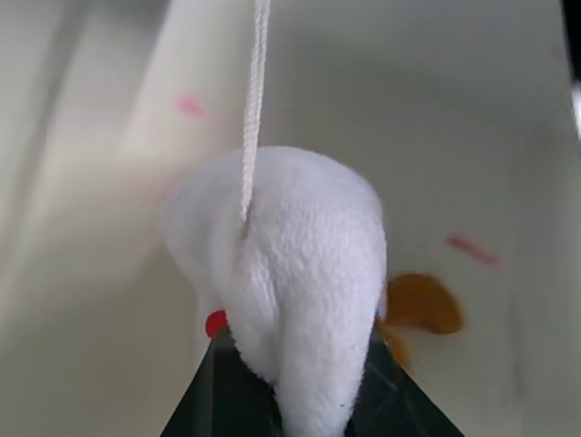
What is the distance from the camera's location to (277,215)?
7.1 centimetres

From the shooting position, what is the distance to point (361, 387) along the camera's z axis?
64mm

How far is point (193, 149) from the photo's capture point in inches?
5.60

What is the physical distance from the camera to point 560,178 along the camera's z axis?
18.8 centimetres

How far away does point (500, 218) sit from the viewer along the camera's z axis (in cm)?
17.0

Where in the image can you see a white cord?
[258,97]

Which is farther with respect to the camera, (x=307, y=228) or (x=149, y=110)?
(x=149, y=110)

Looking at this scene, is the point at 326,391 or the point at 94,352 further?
the point at 94,352

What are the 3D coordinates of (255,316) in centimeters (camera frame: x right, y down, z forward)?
(-0.4, 1.2, 6.6)

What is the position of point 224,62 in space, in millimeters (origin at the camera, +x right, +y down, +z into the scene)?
(-18, -42, 159)

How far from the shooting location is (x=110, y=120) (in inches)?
5.41

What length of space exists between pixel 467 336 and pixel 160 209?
84mm

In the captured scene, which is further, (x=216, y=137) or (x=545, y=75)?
(x=545, y=75)

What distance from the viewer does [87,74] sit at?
0.463 ft

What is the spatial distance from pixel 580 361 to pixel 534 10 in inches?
5.33

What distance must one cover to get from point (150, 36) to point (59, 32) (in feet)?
0.077

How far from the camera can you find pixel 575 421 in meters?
0.148
